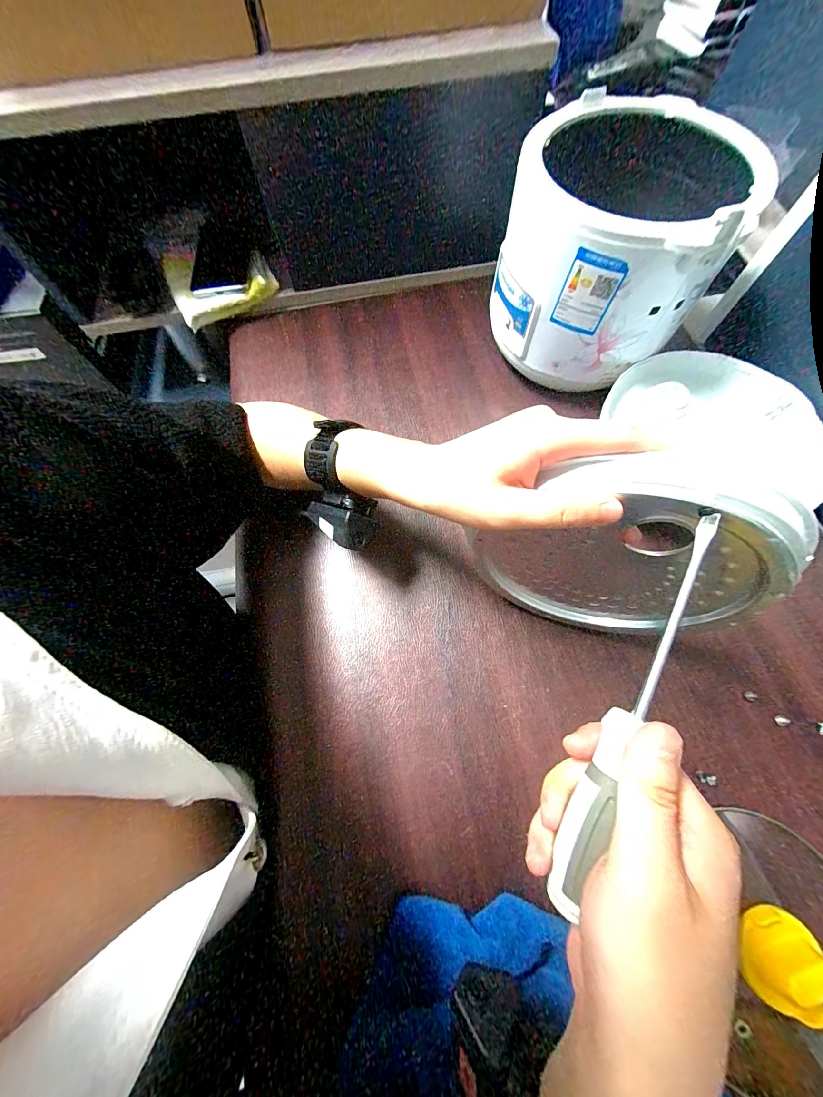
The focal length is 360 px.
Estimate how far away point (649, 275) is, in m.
0.30
